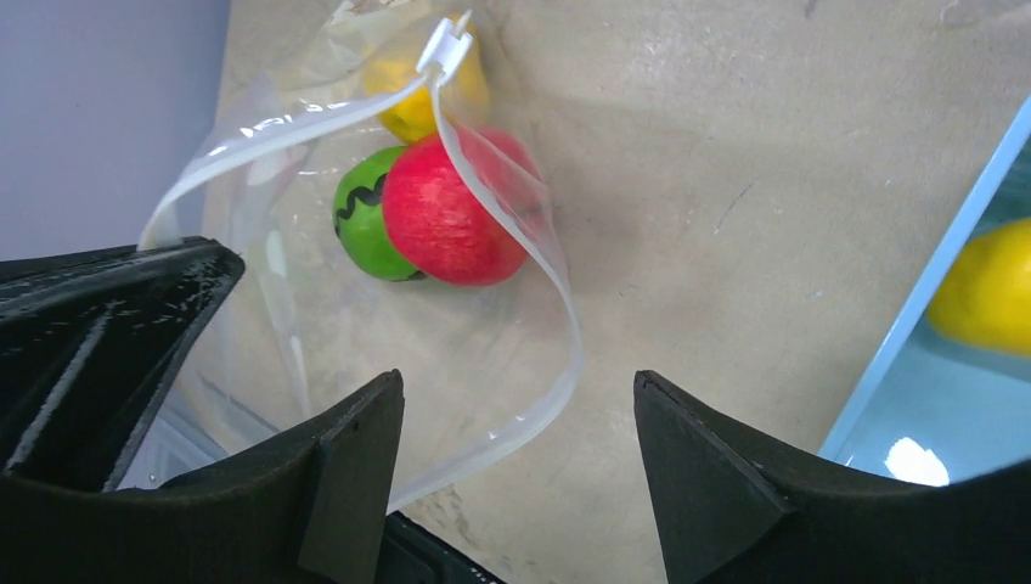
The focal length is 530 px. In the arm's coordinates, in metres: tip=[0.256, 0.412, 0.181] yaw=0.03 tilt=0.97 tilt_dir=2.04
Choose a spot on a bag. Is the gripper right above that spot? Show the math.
Bag: pixel (474, 388)
Spot straight below the gripper: (677, 356)
Gap right in the image ≈ -0.136 m
Gap up in the image ≈ -0.027 m
Image right, in the arm's axes = (cos(yaw), sin(yaw)) = (cos(0.03), sin(0.03)) = (1.000, 0.030)
Image up, in the arm's axes = (-sin(yaw), cos(yaw)) = (-0.030, 1.000)
Move = gap right · image right + gap up · image up = -0.136 · (1.000, 0.030) + (-0.027) · (-0.030, 1.000) = (-0.135, -0.031) m
Target = tip + move = (0.256, 0.412) + (-0.135, -0.031) = (0.121, 0.381) m
Distance to move = √((-0.135)² + (-0.031)²) = 0.139 m
Lined up (within 0.02 m)? 0.139 ≥ 0.02, so no
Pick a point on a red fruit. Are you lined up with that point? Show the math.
Red fruit: pixel (445, 234)
Spot straight below the gripper: (677, 356)
Gap right in the image ≈ -0.064 m
Gap up in the image ≈ 0.056 m
Image right, in the arm's axes = (cos(yaw), sin(yaw)) = (cos(0.03), sin(0.03)) = (1.000, 0.030)
Image up, in the arm's axes = (-sin(yaw), cos(yaw)) = (-0.030, 1.000)
Move = gap right · image right + gap up · image up = -0.064 · (1.000, 0.030) + 0.056 · (-0.030, 1.000) = (-0.066, 0.054) m
Target = tip + move = (0.256, 0.412) + (-0.066, 0.054) = (0.190, 0.466) m
Distance to move = √((-0.066)² + 0.054²) = 0.085 m
Lined up (within 0.02 m)? 0.085 ≥ 0.02, so no
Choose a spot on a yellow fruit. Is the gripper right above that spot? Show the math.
Yellow fruit: pixel (979, 309)
Spot straight below the gripper: (677, 356)
Gap right in the image ≈ 0.122 m
Gap up in the image ≈ 0.024 m
Image right, in the arm's axes = (cos(yaw), sin(yaw)) = (cos(0.03), sin(0.03)) = (1.000, 0.030)
Image up, in the arm's axes = (-sin(yaw), cos(yaw)) = (-0.030, 1.000)
Move = gap right · image right + gap up · image up = 0.122 · (1.000, 0.030) + 0.024 · (-0.030, 1.000) = (0.121, 0.028) m
Target = tip + move = (0.256, 0.412) + (0.121, 0.028) = (0.377, 0.440) m
Distance to move = √(0.121² + 0.028²) = 0.124 m
Lined up (within 0.02 m)? 0.124 ≥ 0.02, so no
